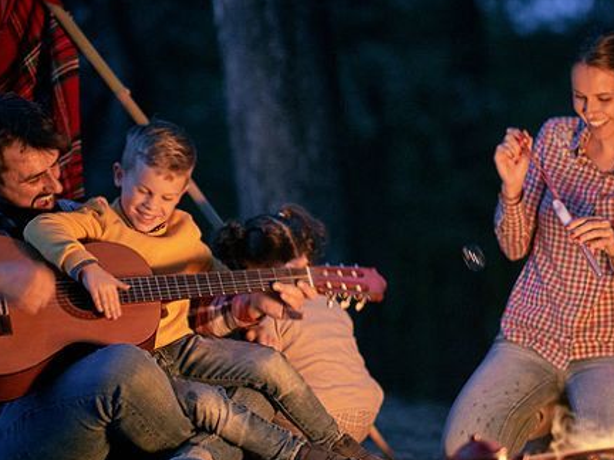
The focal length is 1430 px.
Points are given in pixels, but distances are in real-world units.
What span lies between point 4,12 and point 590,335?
9.73 feet

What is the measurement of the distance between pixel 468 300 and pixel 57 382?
7588 millimetres

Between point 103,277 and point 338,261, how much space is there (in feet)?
11.5

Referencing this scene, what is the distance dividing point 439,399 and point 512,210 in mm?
6277

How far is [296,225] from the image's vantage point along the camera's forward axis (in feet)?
20.1

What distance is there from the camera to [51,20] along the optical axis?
6686mm

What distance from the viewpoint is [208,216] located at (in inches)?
269

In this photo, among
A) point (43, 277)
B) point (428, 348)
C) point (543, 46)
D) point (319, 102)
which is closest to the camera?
point (43, 277)

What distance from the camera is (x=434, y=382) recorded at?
13.4m

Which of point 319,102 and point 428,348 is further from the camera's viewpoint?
point 428,348

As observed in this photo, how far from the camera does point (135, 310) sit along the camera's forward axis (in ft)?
18.2

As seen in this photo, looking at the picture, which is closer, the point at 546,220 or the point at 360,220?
the point at 546,220

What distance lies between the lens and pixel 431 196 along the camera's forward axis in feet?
59.4

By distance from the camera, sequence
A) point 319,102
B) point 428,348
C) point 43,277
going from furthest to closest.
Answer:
1. point 428,348
2. point 319,102
3. point 43,277

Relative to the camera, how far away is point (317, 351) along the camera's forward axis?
627 cm

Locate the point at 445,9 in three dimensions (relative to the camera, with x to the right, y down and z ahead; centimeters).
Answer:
(143, -228, 1476)

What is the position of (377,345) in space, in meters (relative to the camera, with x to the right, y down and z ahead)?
(0.57, 0.94, 11.59)

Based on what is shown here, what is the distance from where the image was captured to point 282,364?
19.1 feet

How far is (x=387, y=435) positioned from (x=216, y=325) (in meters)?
2.96

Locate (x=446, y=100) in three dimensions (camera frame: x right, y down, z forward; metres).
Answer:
(1.49, -1.39, 15.29)

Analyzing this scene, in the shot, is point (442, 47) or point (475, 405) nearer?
point (475, 405)

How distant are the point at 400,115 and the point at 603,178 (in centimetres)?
1144

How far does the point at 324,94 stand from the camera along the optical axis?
863 centimetres
